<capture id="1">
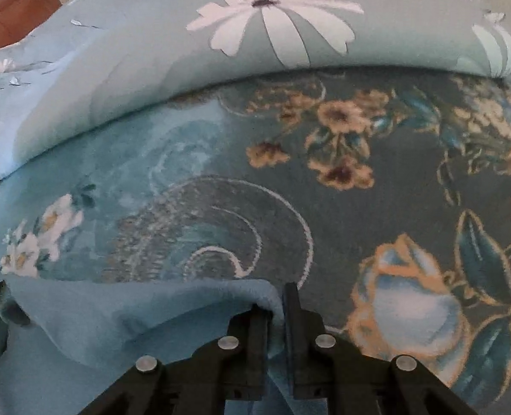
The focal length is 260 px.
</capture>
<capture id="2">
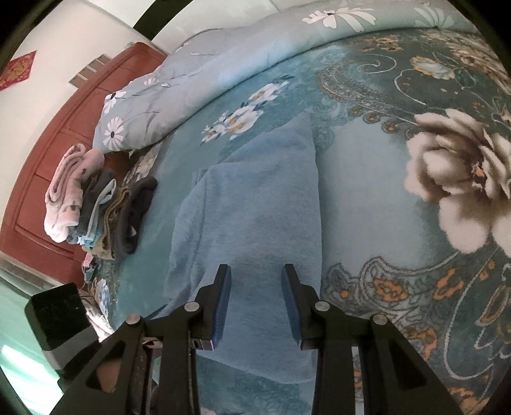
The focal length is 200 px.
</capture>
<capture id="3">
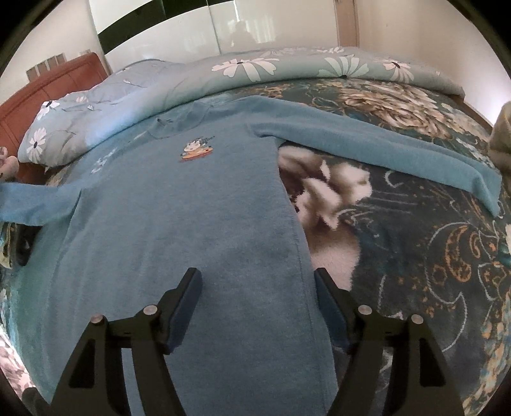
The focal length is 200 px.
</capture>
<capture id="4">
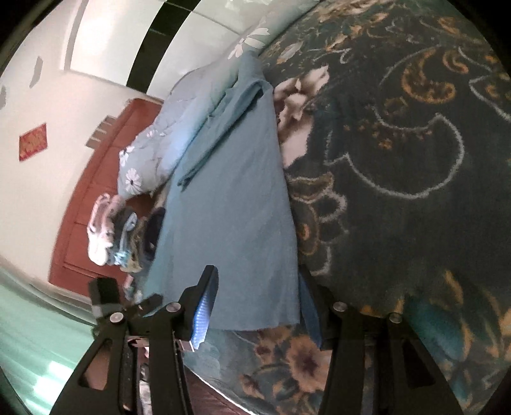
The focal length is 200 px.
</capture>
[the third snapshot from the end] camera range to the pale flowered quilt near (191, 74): 25.6 inches
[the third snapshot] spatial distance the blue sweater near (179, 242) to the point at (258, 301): 3.1 inches
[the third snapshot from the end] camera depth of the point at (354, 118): 7.4 inches
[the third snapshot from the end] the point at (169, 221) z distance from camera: 13.8 inches
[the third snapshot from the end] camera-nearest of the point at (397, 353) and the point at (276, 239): the point at (397, 353)
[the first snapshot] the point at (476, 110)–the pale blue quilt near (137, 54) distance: 14.1 inches
